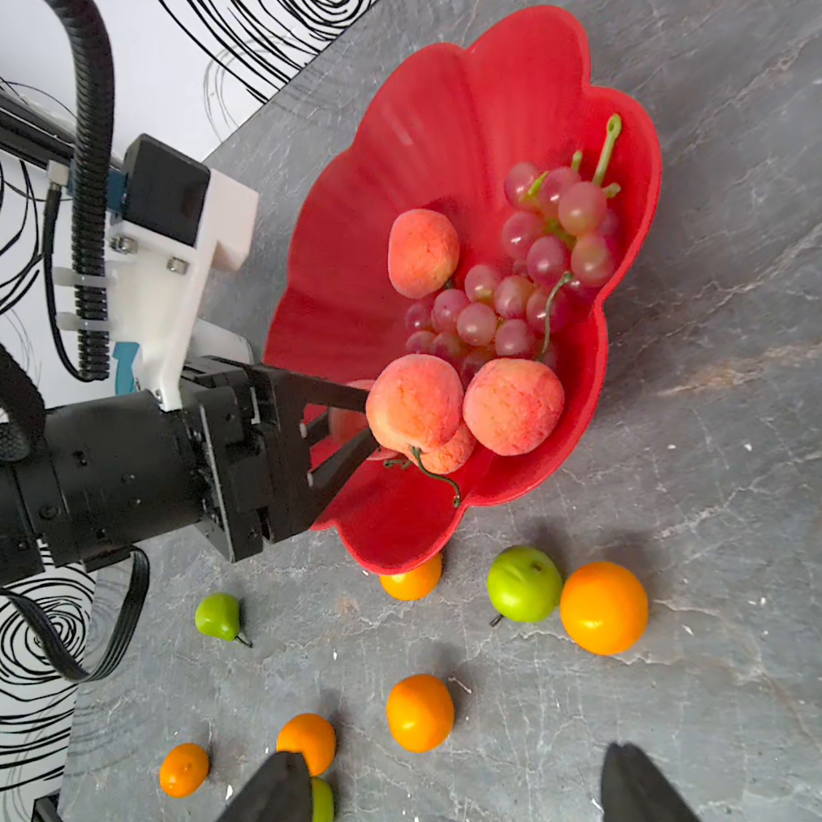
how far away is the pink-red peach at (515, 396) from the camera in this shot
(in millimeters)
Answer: approx. 215 mm
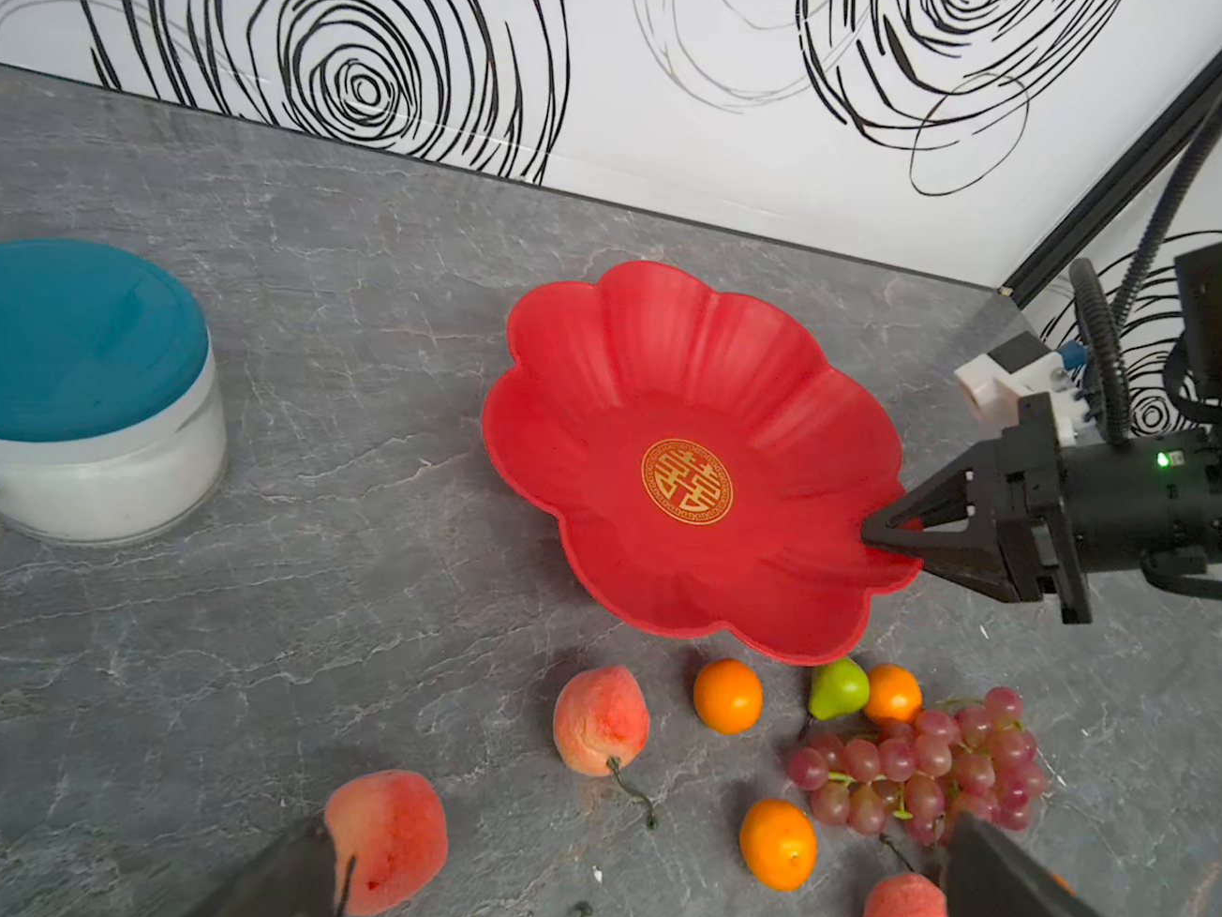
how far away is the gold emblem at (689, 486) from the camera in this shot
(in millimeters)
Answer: approx. 382 mm
